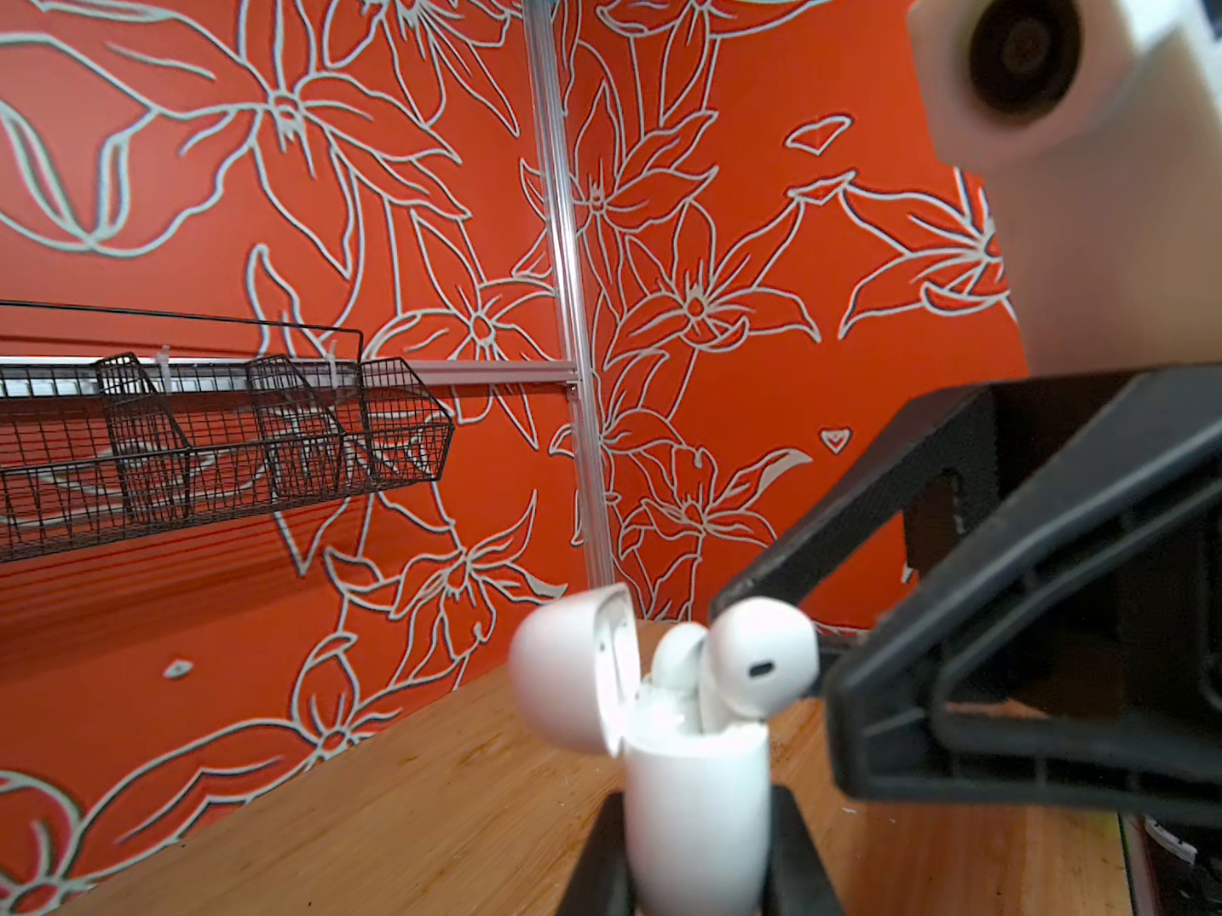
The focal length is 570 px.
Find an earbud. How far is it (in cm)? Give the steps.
Pixel: (761, 662)
Edges: (701, 667), (818, 659)
Size in the image = sqrt((818 - 701)^2 + (667 - 659)^2) = 117 px
Real size: about 1.8 cm
Depth = focal length * real size / size in the image = 570 * 1.8 / 117 = 8.8 cm
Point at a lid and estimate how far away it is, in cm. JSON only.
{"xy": [573, 651], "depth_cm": 7.9}
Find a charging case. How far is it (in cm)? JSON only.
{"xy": [699, 779], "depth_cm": 7.2}
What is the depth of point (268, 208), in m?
0.60
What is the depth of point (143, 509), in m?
0.49
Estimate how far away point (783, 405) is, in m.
0.83
